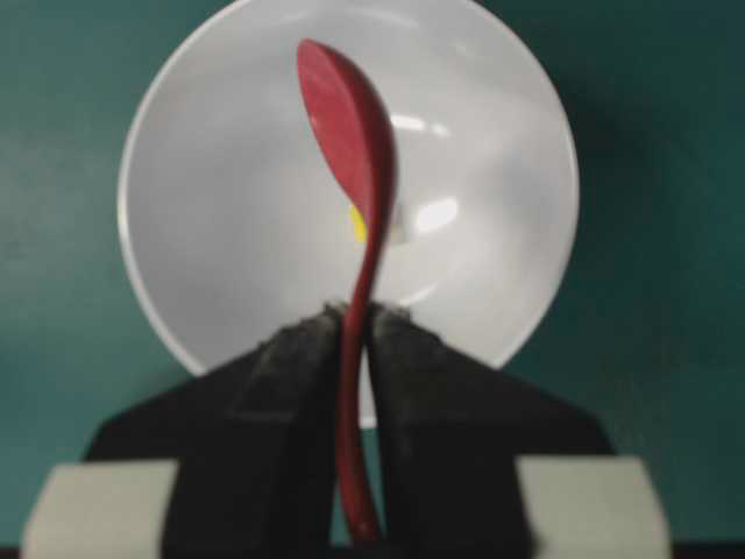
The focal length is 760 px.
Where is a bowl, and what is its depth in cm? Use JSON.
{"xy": [489, 153], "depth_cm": 27.1}
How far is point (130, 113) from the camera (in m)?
0.322
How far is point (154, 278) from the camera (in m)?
0.257
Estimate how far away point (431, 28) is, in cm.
25.3
